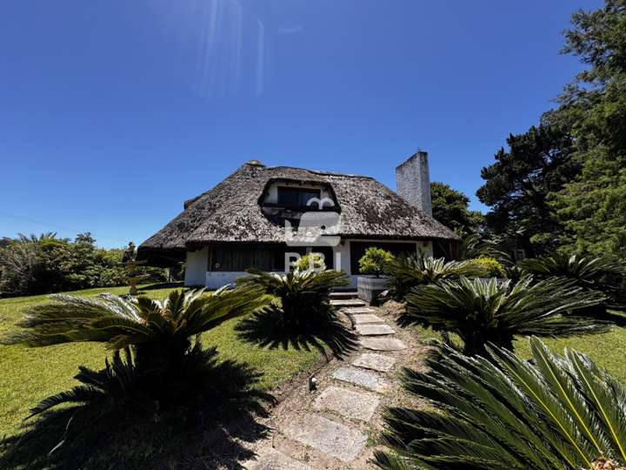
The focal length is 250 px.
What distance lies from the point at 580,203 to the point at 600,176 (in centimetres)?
154

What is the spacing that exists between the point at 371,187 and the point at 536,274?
30.4ft

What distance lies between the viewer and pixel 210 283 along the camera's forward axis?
11016 millimetres

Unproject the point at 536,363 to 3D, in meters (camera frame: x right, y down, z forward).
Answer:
(1.42, 0.82, 1.61)

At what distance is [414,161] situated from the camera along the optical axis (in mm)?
15383

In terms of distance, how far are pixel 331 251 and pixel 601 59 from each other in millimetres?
16816

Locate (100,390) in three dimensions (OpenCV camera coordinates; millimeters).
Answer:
(-2176, 1589, 2596)

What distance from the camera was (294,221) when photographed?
12.7 metres

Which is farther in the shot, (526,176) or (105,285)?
(526,176)

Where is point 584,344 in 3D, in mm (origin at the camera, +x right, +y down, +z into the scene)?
(5521, 2217, 5152)

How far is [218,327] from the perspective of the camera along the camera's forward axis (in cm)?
553

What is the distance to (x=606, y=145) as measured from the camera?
11938 millimetres

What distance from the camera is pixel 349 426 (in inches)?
107

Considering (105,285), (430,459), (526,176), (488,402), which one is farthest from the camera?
(526,176)

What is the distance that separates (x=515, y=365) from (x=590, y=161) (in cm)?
1718

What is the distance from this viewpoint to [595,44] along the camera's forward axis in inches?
513

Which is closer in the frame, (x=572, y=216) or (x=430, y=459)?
(x=430, y=459)

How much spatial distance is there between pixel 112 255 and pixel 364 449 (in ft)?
64.5

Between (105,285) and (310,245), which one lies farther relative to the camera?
(105,285)

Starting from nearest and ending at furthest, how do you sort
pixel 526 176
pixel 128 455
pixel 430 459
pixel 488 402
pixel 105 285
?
pixel 430 459, pixel 488 402, pixel 128 455, pixel 105 285, pixel 526 176

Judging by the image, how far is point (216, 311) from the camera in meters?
2.88

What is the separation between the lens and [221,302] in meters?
2.89

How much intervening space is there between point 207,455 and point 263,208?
1101 cm
